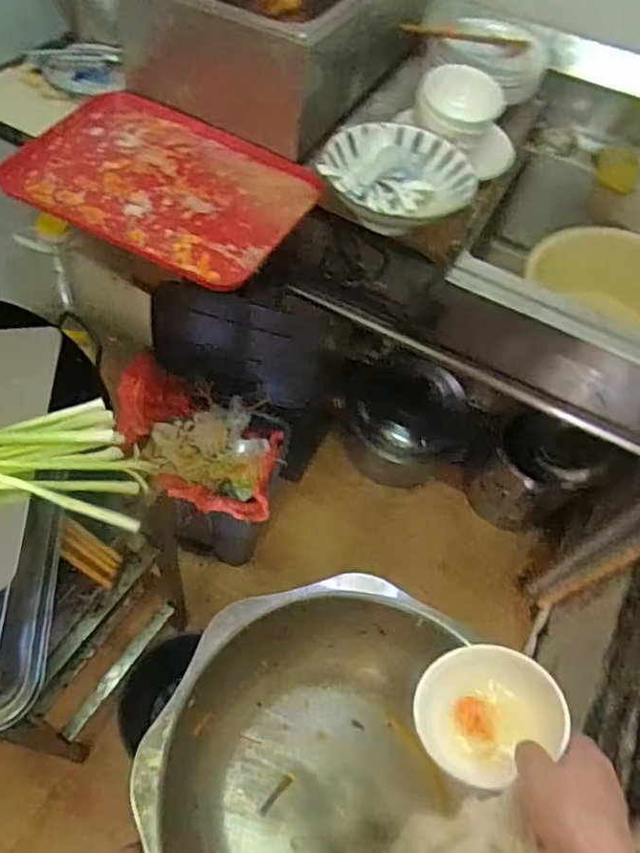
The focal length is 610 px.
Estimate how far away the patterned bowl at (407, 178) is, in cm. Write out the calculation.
Edges: (318, 176), (477, 177)
Real span ≈ 21.0 cm
Span in pixels = √((477 − 318)² + (177 − 176)²) = 159 px
Depth = focal length × real span ÷ span in pixels = 610 × 21.0 ÷ 159 = 80.6 cm
